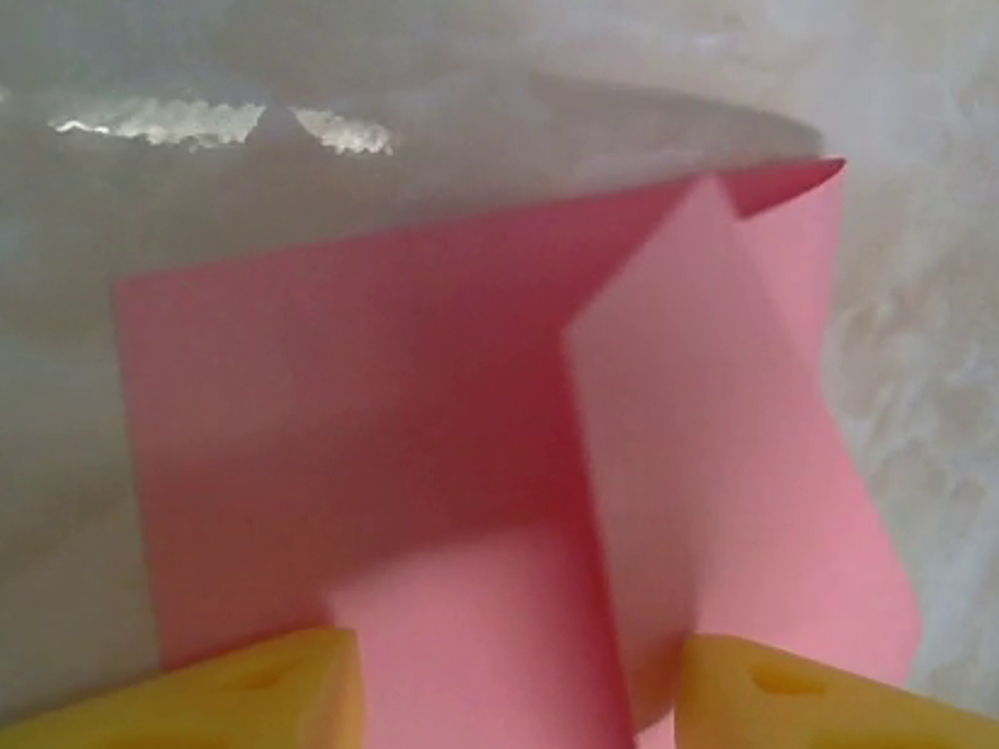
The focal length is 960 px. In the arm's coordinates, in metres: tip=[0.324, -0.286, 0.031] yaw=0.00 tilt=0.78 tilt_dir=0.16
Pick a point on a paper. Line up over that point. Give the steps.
Paper: pixel (386, 422)
Going straight down, the gripper lands at: (463, 635)
Error right in the image ~ -0.007 m
Error up in the image ~ 0.026 m
Image right, in the arm's axes = (cos(yaw), sin(yaw)) = (cos(0.00), sin(0.00)) = (1.000, 0.000)
Image up, in the arm's axes = (-sin(yaw), cos(yaw)) = (0.000, 1.000)
Move = error right * image right + error up * image up = -0.007 * (1.000, 0.000) + 0.026 * (0.000, 1.000) = (-0.007, 0.026) m
Goal = tip + move = (0.324, -0.286) + (-0.007, 0.026) = (0.317, -0.260) m
Distance to move = sqrt((-0.007)**2 + 0.026**2) = 0.027 m
Lined up before the move (within 0.02 m)? 0.027 >= 0.02, so no
